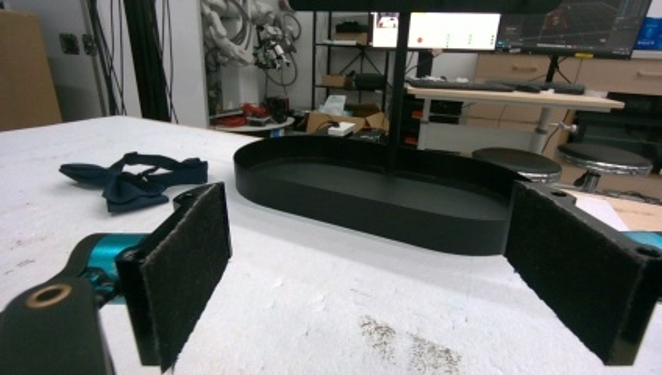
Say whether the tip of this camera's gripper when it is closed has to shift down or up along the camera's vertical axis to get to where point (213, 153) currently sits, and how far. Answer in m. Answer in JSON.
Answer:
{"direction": "up", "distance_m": 0.050}

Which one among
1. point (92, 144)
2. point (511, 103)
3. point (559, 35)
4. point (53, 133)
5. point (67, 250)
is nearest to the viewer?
point (67, 250)

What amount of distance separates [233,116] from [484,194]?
3.033 meters

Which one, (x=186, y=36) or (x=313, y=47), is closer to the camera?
(x=186, y=36)

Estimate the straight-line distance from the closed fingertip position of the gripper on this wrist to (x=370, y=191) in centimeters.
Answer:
24.2

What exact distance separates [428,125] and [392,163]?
158.2 centimetres

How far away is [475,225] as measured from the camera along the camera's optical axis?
0.770 ft

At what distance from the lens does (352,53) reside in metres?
3.316

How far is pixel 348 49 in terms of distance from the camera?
3.318 m

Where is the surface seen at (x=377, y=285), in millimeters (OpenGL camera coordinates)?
(29, -61, -210)

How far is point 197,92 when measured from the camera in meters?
2.462

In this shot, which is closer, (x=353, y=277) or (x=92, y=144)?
(x=353, y=277)

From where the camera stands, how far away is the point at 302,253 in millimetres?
239

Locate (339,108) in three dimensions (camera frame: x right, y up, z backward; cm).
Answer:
(7.6, 66.6, -289.2)

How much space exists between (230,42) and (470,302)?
3086 millimetres

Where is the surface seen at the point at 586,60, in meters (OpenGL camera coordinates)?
(1.416, 0.702, -1.865)

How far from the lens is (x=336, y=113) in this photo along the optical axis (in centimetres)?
287.7

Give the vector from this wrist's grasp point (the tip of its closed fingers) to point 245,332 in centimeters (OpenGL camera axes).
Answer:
(-5.2, -6.7, -5.9)

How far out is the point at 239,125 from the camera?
3048mm

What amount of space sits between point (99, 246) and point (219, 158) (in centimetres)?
37.5

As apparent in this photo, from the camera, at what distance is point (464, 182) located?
371 mm

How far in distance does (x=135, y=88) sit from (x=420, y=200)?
1560 mm

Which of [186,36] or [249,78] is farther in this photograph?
[249,78]

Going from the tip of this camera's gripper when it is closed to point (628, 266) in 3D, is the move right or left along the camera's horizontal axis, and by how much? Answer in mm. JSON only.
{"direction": "right", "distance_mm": 43}

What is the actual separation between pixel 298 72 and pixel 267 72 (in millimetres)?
335

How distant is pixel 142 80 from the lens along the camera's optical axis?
1.316 meters

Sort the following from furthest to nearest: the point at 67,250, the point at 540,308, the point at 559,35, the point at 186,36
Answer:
the point at 186,36 → the point at 559,35 → the point at 67,250 → the point at 540,308
